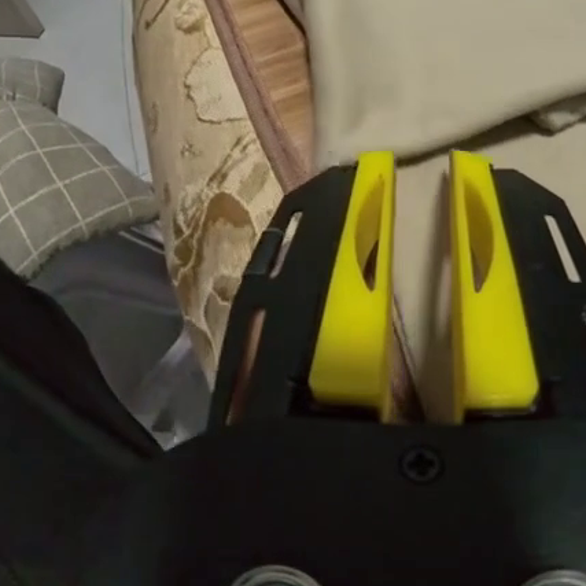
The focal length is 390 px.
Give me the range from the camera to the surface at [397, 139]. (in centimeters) 17.7
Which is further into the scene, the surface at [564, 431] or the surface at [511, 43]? surface at [511, 43]
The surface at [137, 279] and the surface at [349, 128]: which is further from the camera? surface at [137, 279]
